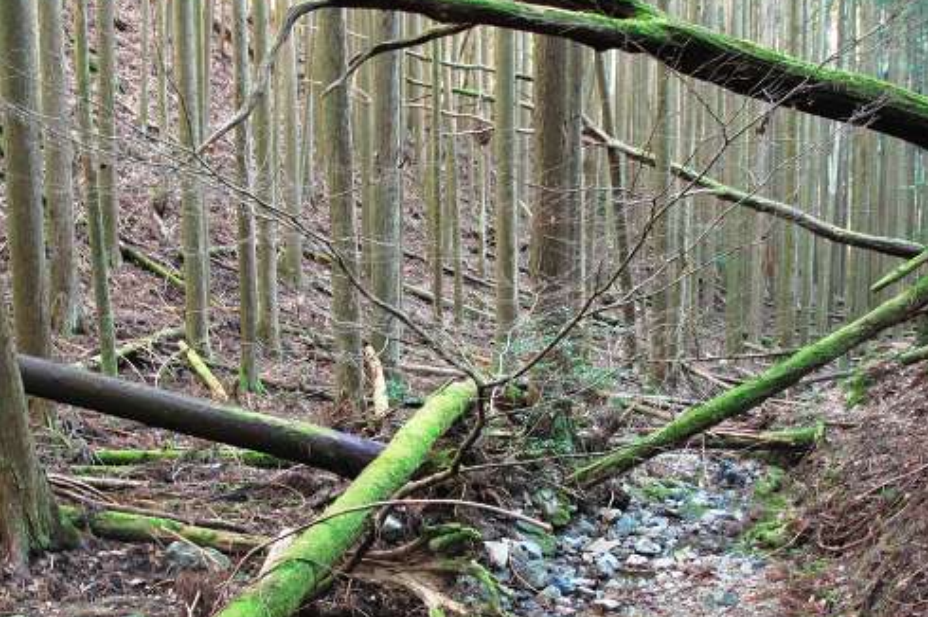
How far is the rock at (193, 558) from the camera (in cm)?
607.4
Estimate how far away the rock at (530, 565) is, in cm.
736.1
